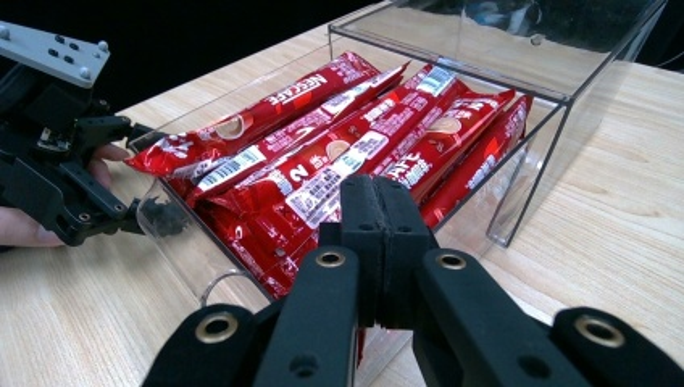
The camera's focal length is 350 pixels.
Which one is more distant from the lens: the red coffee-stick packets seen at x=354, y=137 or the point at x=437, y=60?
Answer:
the point at x=437, y=60
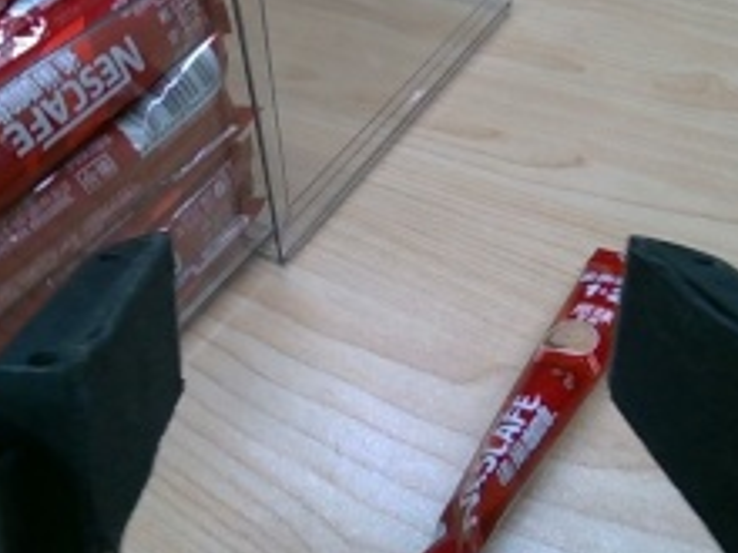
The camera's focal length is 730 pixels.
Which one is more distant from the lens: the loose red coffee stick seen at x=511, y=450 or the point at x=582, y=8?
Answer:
the point at x=582, y=8
